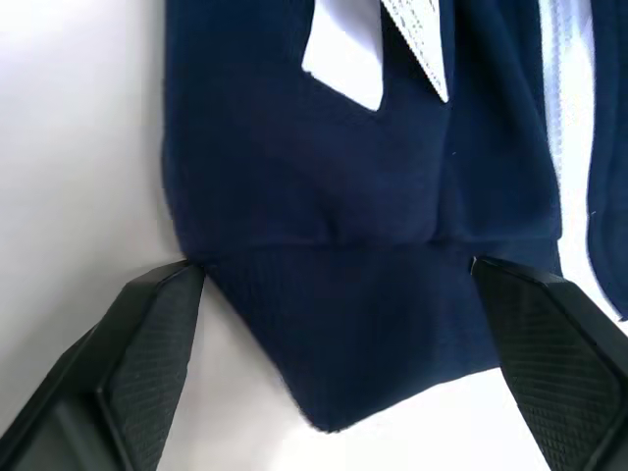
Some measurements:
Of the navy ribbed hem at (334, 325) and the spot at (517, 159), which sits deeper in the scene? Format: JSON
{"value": "spot at (517, 159)"}
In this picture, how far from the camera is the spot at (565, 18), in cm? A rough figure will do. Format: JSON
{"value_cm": 15}
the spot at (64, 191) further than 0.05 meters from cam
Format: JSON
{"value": true}
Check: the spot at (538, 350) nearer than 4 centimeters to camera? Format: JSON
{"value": false}
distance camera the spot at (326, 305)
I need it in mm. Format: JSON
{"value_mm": 102}
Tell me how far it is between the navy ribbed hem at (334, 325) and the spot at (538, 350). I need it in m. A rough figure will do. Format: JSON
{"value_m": 0.05}
